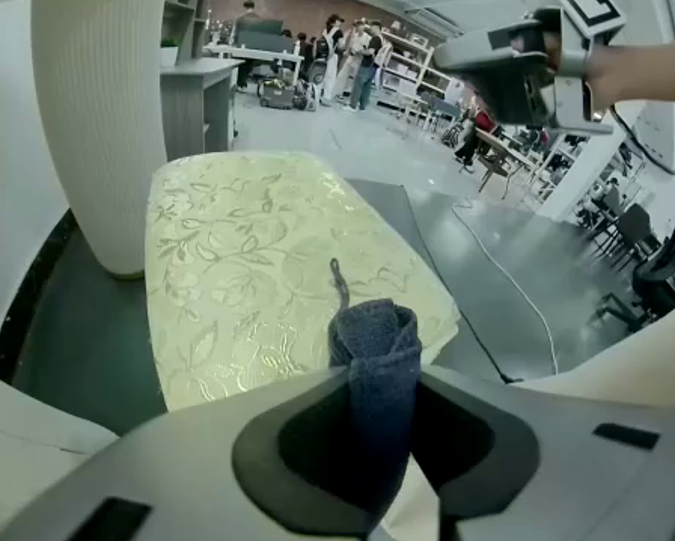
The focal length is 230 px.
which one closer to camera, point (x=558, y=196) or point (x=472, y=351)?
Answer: Point (x=472, y=351) sits closer.
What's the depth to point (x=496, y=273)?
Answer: 37.2 inches.
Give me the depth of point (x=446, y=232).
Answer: 42.4 inches.
